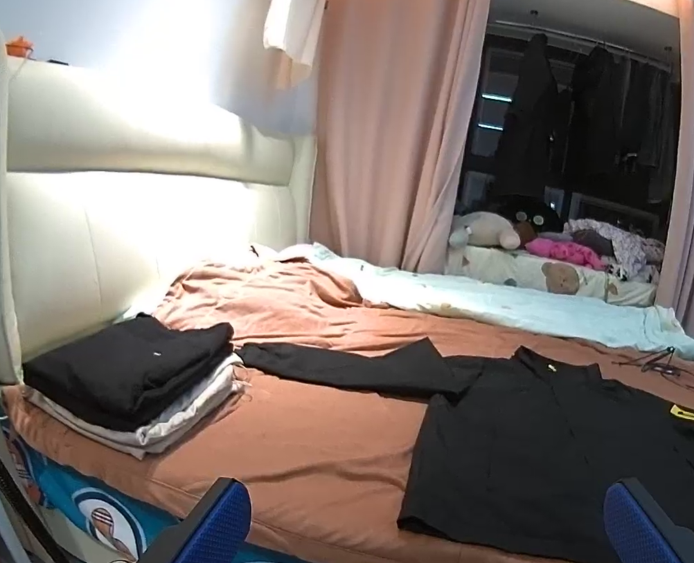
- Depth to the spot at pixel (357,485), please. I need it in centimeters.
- The camera is 46.3 centimeters from the spot at pixel (357,485).
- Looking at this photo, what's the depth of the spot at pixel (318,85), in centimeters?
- 198.8 centimeters from the camera.
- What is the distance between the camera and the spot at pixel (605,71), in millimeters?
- Depth: 1871 millimeters.
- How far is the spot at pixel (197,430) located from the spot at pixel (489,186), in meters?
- It's about 2.269 meters.
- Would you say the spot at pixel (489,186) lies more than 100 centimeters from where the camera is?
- Yep.
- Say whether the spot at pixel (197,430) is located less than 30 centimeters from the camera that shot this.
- Nope.
